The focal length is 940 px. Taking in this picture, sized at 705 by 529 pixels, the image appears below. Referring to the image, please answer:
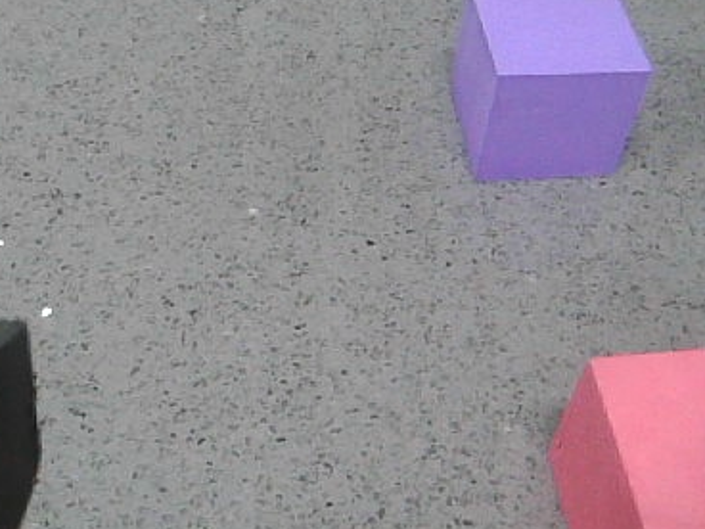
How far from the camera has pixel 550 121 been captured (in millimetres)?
365

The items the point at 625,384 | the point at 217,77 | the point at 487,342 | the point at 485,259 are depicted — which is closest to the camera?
the point at 625,384

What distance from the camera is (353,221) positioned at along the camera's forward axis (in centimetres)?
37.4

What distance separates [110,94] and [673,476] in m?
0.282

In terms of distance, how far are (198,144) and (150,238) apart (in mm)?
53

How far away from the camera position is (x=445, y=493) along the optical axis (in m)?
0.309

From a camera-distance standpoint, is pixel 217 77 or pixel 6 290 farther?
pixel 217 77

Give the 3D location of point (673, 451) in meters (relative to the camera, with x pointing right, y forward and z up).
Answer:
(0.085, 0.255, -0.049)

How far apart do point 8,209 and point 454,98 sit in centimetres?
19.3

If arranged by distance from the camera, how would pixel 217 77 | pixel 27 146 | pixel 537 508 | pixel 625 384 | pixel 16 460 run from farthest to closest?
pixel 217 77
pixel 27 146
pixel 537 508
pixel 625 384
pixel 16 460

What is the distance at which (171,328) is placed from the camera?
1.119ft

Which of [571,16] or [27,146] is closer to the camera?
[571,16]

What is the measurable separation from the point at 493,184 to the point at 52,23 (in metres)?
0.222

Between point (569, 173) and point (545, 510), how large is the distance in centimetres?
14.5

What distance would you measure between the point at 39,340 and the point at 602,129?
0.225 m

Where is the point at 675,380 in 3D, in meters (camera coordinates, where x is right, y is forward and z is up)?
(0.090, 0.268, -0.032)

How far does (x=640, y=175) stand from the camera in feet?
1.301

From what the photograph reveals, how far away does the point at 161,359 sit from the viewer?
33.3cm

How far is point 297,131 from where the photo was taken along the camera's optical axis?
404 mm

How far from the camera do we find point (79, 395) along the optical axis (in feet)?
1.063

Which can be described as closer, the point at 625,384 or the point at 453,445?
the point at 625,384

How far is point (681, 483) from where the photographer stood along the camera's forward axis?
0.249m

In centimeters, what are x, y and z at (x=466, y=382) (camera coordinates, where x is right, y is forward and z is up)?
(4.0, 33.3, -4.1)
